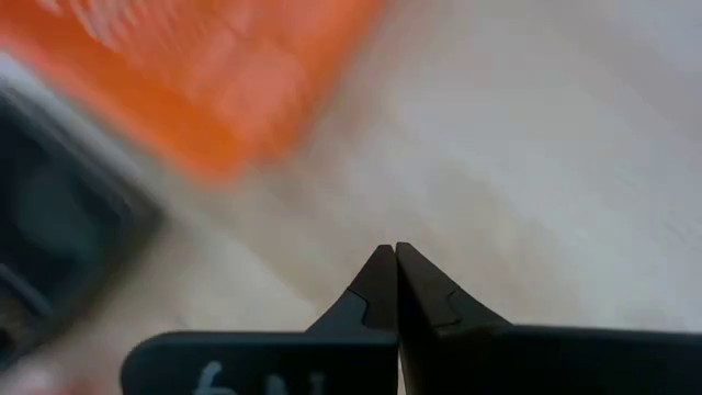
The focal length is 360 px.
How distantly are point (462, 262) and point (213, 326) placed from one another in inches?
5.55

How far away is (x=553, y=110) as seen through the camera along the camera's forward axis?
0.459 feet

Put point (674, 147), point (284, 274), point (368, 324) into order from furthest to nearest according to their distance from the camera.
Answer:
point (284, 274), point (674, 147), point (368, 324)

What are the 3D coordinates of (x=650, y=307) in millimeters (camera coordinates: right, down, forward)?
(117, 42, 137)

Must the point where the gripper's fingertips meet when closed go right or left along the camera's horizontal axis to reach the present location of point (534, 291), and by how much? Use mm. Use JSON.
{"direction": "right", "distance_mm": 63}

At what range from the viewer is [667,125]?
136 millimetres

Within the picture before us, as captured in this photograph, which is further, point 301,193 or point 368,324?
point 301,193

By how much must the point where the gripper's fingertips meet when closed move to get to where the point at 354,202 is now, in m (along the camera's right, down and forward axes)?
(-0.009, -0.017, 0.037)

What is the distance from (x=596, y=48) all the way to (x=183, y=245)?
0.716 ft

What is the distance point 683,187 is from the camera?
13.6 centimetres

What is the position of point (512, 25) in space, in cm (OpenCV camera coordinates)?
(6.5, -7.0, 14.2)

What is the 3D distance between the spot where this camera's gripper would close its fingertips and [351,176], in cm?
4.7

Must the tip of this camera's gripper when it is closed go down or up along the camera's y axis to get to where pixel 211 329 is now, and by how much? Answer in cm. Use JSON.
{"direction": "down", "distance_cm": 5.4}

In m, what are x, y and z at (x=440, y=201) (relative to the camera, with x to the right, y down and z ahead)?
(0.036, 0.001, 0.143)

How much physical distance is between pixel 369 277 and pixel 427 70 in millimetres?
98

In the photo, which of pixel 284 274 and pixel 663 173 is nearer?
pixel 663 173

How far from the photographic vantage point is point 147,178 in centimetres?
20.1

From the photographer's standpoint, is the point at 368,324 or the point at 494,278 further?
the point at 494,278

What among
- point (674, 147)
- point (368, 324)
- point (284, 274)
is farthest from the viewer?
point (284, 274)

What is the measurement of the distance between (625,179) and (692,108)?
37 mm

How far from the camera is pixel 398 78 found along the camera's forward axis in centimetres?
14.5

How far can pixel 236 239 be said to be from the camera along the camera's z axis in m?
0.197

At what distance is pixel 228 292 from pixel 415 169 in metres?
0.125

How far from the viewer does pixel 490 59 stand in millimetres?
142

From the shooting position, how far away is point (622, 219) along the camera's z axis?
0.138 metres

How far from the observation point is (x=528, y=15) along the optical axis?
5.56 inches

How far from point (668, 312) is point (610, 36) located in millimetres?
110
